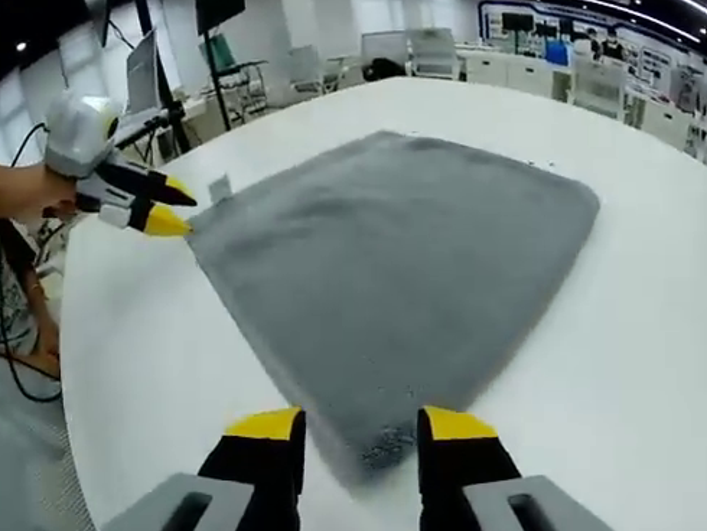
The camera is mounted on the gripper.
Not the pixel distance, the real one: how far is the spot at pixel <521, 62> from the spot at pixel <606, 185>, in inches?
That's roughly 90.6 inches.
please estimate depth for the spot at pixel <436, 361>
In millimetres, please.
The depth is 172 millimetres.
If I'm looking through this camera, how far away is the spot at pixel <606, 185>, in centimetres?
Looks like 29.6 centimetres.
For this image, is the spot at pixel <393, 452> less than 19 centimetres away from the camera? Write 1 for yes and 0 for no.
1
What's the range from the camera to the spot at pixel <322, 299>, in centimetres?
Its depth is about 22.3 centimetres.
